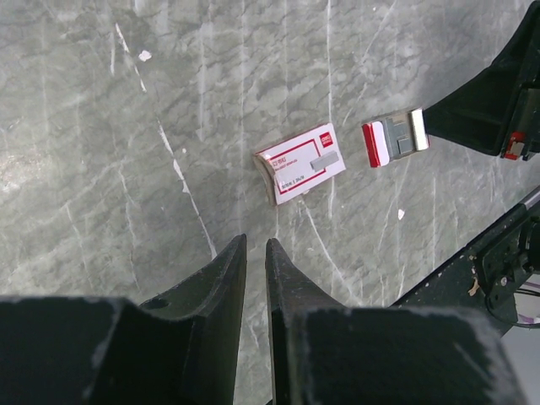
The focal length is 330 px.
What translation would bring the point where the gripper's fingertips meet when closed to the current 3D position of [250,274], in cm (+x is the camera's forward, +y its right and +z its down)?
(8.7, -0.7, 3.2)

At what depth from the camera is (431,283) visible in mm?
326

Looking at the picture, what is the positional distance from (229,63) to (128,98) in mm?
71

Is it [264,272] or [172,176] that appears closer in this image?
[172,176]

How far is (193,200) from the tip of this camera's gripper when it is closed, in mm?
82

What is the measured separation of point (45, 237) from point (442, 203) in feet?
1.10

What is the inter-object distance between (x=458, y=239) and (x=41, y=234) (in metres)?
0.36

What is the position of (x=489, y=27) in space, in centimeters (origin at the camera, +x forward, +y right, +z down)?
(36.1, 24.4, -19.6)

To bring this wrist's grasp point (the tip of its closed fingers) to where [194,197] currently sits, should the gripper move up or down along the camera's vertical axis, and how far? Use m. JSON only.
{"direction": "up", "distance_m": 0.023}

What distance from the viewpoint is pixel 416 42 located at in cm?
30.8

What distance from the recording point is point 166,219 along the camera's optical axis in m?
0.21

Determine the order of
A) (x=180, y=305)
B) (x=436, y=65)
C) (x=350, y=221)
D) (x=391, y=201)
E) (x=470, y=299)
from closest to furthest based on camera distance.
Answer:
(x=180, y=305), (x=350, y=221), (x=391, y=201), (x=436, y=65), (x=470, y=299)

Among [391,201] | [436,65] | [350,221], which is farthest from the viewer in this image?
[436,65]

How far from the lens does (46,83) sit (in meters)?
0.18

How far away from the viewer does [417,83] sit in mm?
309

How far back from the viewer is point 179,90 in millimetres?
210

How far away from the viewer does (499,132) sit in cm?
23.9

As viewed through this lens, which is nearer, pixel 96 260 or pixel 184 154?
pixel 96 260

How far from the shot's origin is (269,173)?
0.761 ft

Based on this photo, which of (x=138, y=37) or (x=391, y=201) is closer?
(x=138, y=37)

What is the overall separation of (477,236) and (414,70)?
19.7 cm

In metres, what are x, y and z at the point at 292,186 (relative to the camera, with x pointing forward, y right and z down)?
(0.236, 0.017, -0.013)

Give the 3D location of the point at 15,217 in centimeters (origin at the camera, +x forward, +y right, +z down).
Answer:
(17.3, -13.4, 0.7)

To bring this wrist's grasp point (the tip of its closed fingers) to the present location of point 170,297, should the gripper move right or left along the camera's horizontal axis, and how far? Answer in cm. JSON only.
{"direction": "left", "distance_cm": 1.8}

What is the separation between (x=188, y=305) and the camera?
74 mm

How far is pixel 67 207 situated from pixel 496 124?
0.29 meters

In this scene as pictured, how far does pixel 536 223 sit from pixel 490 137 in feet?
0.69
